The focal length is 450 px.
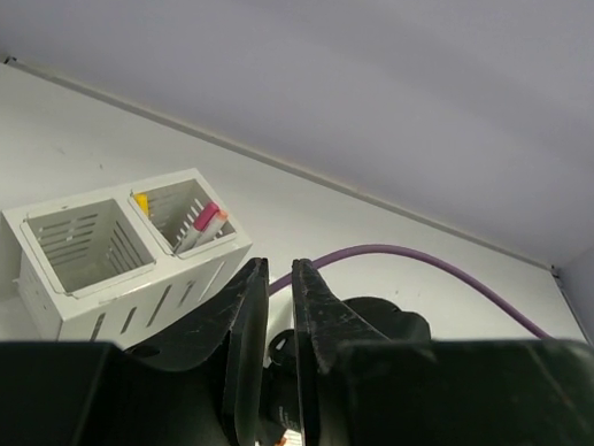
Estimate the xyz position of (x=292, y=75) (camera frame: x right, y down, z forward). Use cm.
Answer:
(-0.7, -23.1, 69.8)

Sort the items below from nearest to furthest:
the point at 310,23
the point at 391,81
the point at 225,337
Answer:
the point at 225,337, the point at 310,23, the point at 391,81

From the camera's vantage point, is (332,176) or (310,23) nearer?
(310,23)

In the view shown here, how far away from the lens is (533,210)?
91.5 cm

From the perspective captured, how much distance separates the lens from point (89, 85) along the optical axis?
0.698 metres

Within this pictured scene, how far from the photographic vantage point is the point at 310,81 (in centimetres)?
70.5

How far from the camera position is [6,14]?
0.618 meters

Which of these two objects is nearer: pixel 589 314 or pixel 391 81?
pixel 391 81

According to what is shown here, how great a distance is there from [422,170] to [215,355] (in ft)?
2.668

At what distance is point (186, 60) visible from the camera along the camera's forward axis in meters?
0.676

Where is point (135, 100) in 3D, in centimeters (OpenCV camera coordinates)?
(-26.1, -19.8, 72.0)

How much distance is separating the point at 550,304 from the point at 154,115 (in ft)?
2.746

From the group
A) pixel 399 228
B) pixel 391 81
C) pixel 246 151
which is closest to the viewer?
pixel 391 81

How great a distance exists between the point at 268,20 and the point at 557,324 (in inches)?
30.05

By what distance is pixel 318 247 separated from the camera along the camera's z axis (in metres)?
0.683

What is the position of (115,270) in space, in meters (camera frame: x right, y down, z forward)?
(-0.179, 0.047, 0.442)

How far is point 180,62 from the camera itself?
67.8 centimetres

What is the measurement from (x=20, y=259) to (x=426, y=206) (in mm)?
724

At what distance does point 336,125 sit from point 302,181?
110 mm

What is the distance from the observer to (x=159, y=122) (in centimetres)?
71.7

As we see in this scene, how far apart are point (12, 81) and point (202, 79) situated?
26.2cm

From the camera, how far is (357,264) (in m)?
0.703

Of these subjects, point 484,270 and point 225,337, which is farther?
point 484,270
